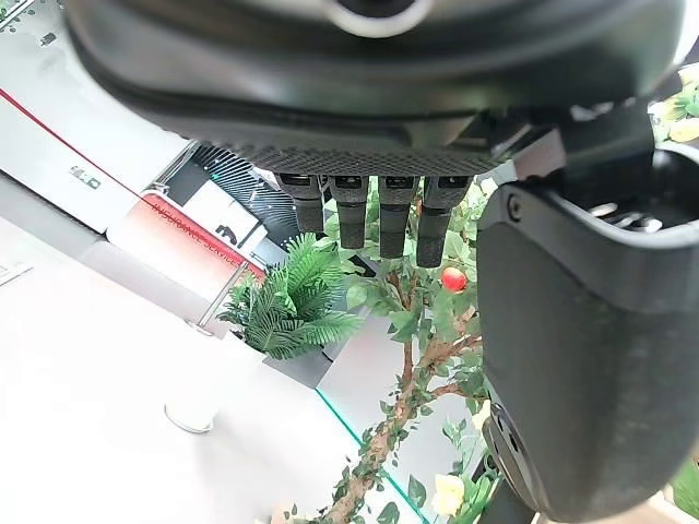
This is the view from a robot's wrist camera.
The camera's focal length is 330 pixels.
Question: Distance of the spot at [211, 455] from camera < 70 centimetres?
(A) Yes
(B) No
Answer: B

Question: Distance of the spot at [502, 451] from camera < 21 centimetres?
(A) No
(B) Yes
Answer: B

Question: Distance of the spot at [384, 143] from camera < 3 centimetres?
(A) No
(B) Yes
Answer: A

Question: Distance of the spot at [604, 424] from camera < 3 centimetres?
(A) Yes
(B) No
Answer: B

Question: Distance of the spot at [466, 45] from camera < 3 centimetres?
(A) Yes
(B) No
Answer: B

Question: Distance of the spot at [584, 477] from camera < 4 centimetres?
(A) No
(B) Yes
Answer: A

